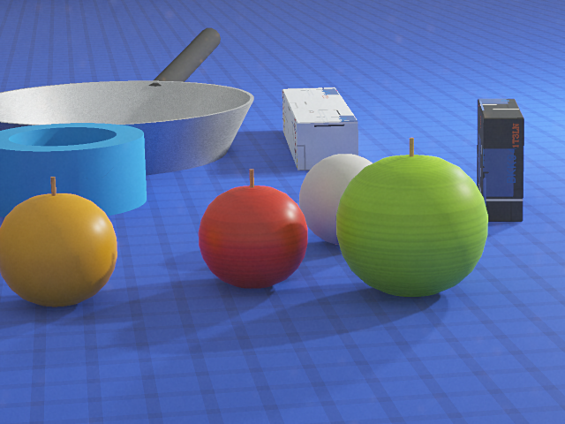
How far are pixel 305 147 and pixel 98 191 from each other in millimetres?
205

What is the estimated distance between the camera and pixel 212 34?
1.478 meters

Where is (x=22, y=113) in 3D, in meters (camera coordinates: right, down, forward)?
(-0.227, -0.086, 1.298)

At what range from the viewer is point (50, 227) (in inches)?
30.69

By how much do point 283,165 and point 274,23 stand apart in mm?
1115

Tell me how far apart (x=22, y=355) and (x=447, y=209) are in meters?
0.230

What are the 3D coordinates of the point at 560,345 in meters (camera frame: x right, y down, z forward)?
(0.136, 0.065, 0.727)

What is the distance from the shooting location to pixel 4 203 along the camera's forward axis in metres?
1.019

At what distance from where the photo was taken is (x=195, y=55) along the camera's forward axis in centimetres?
142.3

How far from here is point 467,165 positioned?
1167mm

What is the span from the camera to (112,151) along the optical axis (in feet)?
3.329

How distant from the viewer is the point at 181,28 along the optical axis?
221.9 cm

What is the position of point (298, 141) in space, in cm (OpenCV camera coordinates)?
(1.3, -5.4, 115.4)

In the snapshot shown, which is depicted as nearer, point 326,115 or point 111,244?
point 111,244

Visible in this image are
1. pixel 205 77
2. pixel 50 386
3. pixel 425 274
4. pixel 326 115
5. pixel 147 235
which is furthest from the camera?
pixel 205 77

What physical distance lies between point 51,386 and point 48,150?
0.343 meters

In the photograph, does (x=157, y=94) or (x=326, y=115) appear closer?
(x=326, y=115)

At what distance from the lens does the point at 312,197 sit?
2.970 ft

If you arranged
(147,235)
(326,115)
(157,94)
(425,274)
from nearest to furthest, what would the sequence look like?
1. (425,274)
2. (147,235)
3. (326,115)
4. (157,94)

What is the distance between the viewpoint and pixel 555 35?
2031 mm

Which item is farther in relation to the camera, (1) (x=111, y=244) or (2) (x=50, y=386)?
(1) (x=111, y=244)

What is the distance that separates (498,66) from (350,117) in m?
0.607

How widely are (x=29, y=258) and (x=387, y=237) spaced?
0.188 metres
